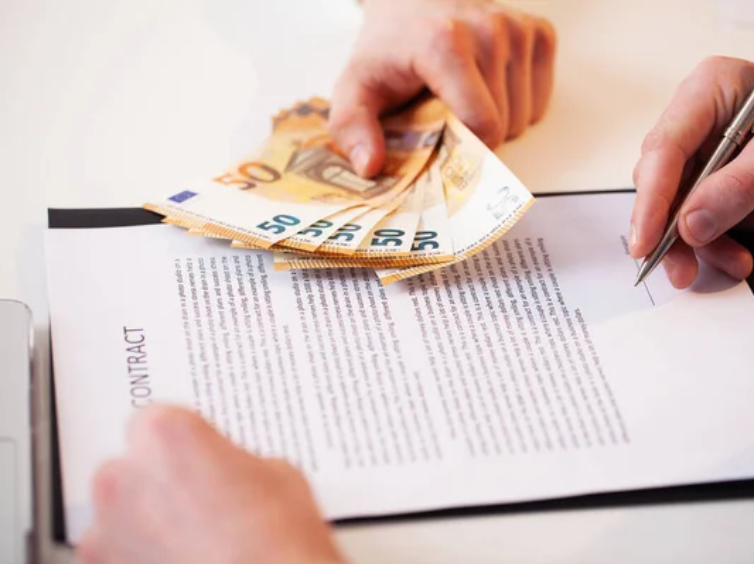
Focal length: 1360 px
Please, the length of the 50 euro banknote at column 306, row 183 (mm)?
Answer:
Roughly 131 mm.
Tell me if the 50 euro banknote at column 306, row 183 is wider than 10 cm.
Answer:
No.
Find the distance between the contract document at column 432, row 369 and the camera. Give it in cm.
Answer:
It's about 54.8 cm away.
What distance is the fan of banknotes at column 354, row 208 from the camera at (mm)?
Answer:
Depth: 622 mm.
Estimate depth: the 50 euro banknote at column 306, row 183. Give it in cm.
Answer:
About 64.6 cm from the camera.
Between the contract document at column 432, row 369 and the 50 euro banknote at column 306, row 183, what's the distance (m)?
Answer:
Estimated: 0.141 m.
